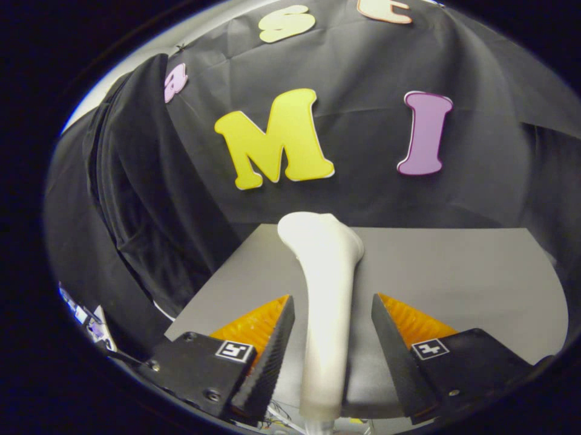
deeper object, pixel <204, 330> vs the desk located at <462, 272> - pixel <204, 330>
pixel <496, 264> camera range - 0.129 m
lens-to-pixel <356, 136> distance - 0.491 m
